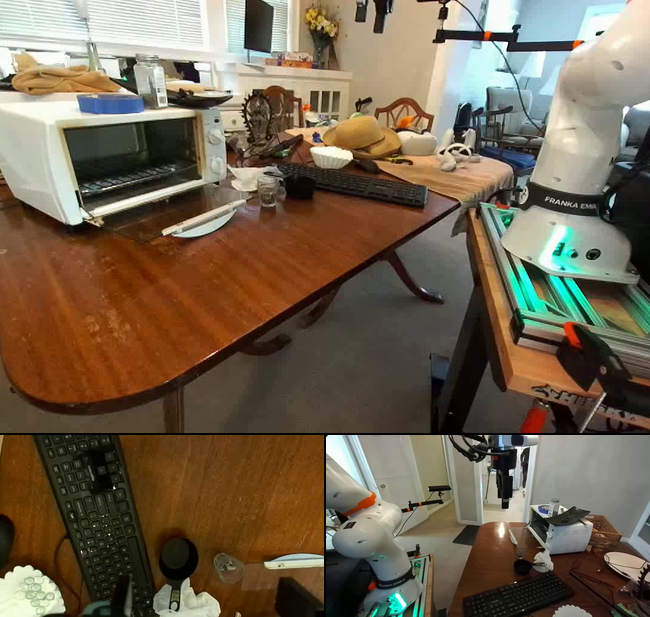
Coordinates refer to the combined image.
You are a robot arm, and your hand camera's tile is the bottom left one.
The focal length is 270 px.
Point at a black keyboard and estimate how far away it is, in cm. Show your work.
Pixel: (98, 515)
Endpoints: (66, 529), (135, 505)
Size in pixels = sqrt((135 - 66)^2 + (529 - 505)^2) = 73 px
Physical size: about 13.5 cm
Distance from the camera = focal length * physical size / size in pixels = 270 * 13.5 / 73 = 49.9 cm
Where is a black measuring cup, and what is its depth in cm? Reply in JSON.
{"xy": [178, 558], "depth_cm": 56.7}
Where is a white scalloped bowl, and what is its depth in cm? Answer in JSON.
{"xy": [20, 604], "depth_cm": 56.7}
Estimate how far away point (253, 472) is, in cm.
52.2
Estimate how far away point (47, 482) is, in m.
0.491
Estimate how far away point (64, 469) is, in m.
0.466
